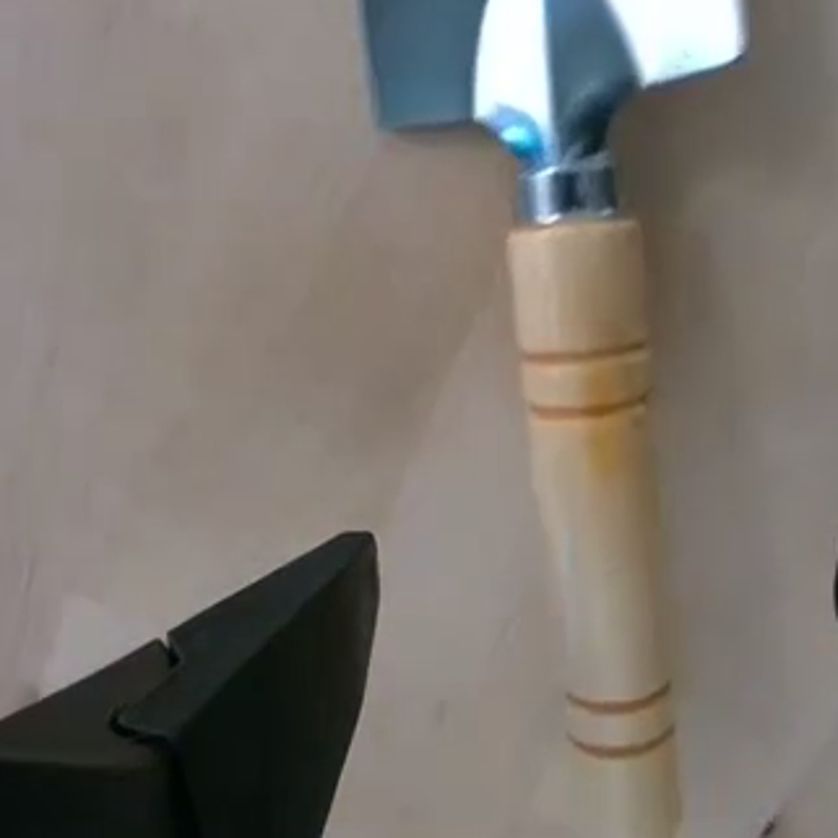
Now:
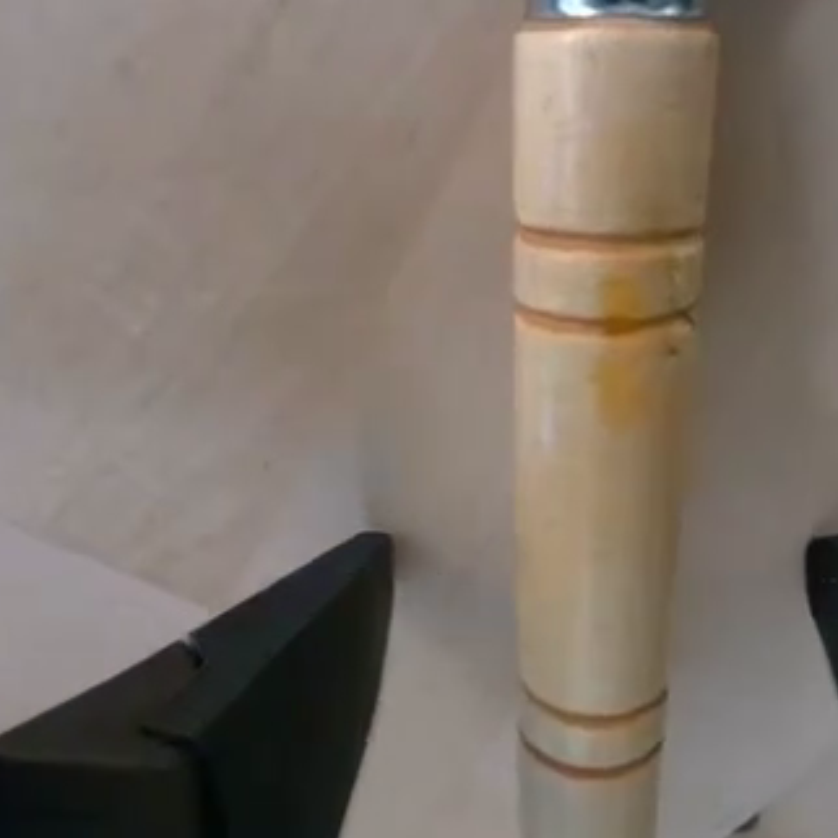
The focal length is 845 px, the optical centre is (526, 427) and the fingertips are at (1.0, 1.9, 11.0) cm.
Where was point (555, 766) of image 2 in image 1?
[593, 752]
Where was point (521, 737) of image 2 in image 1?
[569, 737]
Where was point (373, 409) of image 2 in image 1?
[420, 511]
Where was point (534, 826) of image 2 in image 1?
[594, 803]
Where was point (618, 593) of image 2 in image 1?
[626, 601]
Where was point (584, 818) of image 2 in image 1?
[619, 792]
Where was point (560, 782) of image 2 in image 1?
[599, 764]
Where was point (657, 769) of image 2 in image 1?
[673, 746]
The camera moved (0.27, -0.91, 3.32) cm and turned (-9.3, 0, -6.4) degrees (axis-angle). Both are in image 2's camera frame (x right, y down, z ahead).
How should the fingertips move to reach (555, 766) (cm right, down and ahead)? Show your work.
Same point in image 1: (593, 752)
Lens distortion: small
With the camera's turn undone = (593, 752) rotated by (9.3, 0, 6.4) degrees = (562, 608)
Parallax in y = 608 - 766 = -158 px
Pixels from centre = 608 - 427 = 181 px
Depth = (focal length · move down - pixels from centre · move ahead) / parallax = (845 · (-0.91) - 181 · 3.32) / (-158) = (-768.95 - 600.92) / (-158) = -1369.87 / (-158) = 8.7 cm
Right of the camera = (x - centre x) · depth / focal length = (555 - 526) · 8.7 / 845 = 0.3 cm
Down from the camera = (y - centre y) · depth / focal length = (766 - 427) · 8.7 / 845 = 3.5 cm
From the fingertips = (right, down, depth) - fingertips = (0.3, 3.5, 8.7) - (1.0, 1.9, 11.0) = (-0.7, 1.6, -2.3) cm
Between the fingers? maybe
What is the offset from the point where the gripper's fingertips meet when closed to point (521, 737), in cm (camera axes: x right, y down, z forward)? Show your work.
Same point in image 1: (569, 737)
Lens distortion: small
With the camera's turn undone = (569, 737) rotated by (9.3, 0, 6.4) degrees = (541, 592)
Parallax in y = 592 - 737 = -145 px
Pixels from centre = 592 - 427 = 165 px
Depth = (focal length · move down - pixels from centre · move ahead) / parallax = (845 · (-0.91) - 165 · 3.32) / (-145) = (-768.95 - 547.8) / (-145) = -1316.75 / (-145) = 9.1 cm
Right of the camera = (x - centre x) · depth / focal length = (521 - 526) · 9.1 / 845 = -0.1 cm
Down from the camera = (y - centre y) · depth / focal length = (737 - 427) · 9.1 / 845 = 3.3 cm
From the fingertips = (right, down, depth) - fingertips = (-0.1, 3.3, 9.1) - (1.0, 1.9, 11.0) = (-1.1, 1.4, -1.9) cm
Between the fingers? yes
